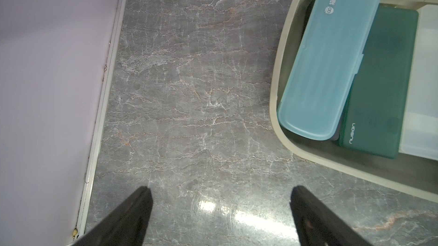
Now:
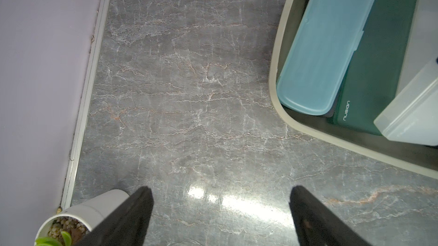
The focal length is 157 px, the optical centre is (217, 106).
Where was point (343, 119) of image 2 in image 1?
[350, 142]
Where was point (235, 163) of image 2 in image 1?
[241, 187]
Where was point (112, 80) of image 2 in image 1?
[123, 108]
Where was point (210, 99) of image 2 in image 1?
[214, 123]
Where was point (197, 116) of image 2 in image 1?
[202, 140]
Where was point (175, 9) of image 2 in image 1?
[179, 39]
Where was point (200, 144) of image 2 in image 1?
[206, 167]
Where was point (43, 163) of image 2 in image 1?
[61, 187]
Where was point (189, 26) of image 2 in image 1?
[193, 54]
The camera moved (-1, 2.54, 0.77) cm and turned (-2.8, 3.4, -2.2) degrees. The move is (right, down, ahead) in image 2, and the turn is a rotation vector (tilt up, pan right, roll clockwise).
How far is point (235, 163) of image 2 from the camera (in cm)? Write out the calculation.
Same point in image 1: (241, 187)
Lens distortion: small, but non-square pixels can throw off triangulation
Depth ≈ 26.6 cm
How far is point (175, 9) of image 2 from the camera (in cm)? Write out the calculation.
Same point in image 1: (179, 39)
Lens distortion: small, but non-square pixels can throw off triangulation
Depth ≈ 28.1 cm
